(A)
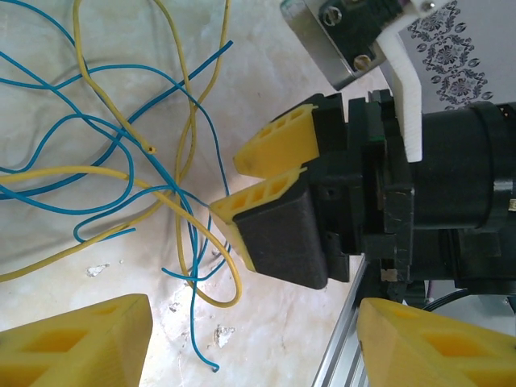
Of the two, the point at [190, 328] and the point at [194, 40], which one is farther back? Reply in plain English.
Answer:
The point at [194, 40], I'd say.
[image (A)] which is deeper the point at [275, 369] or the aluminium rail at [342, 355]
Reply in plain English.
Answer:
It would be the aluminium rail at [342, 355].
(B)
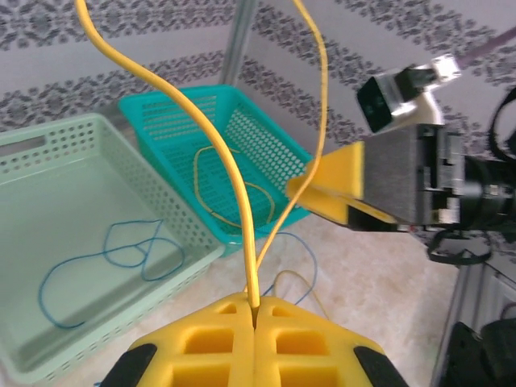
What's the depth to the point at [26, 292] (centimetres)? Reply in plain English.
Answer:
39.3 centimetres from the camera.
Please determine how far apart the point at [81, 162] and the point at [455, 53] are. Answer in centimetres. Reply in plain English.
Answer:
Looks like 69.7 centimetres.
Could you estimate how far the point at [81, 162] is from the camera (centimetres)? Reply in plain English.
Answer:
The depth is 55.6 centimetres.
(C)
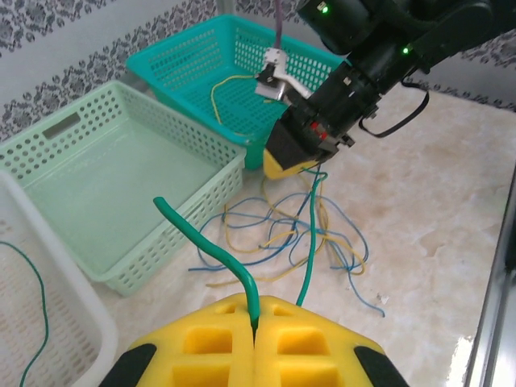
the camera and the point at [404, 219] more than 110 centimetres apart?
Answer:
No.
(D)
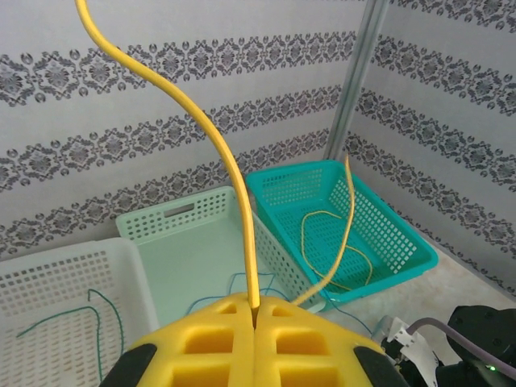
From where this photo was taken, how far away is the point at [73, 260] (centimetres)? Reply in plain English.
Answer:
I'd say 51.2 centimetres.
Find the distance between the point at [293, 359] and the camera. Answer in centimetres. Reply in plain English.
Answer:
Maybe 6.0 centimetres.
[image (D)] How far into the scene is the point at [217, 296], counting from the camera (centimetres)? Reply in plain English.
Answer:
Roughly 58.7 centimetres from the viewpoint.
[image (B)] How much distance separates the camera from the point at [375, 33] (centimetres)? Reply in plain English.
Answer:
Its depth is about 62.7 centimetres.
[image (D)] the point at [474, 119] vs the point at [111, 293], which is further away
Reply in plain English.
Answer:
The point at [474, 119] is the more distant one.
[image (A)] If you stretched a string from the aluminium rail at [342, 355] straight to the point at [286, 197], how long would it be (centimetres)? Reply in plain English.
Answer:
23.7 centimetres or so.
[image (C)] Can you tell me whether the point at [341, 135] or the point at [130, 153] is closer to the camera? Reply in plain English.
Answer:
Going with the point at [341, 135].
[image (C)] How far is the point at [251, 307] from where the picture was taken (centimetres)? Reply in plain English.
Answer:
Approximately 8.1 centimetres.
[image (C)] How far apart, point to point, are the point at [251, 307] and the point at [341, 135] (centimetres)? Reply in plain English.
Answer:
It comes to 29.2 centimetres.
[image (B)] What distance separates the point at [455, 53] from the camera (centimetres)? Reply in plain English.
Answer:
56.4 centimetres.
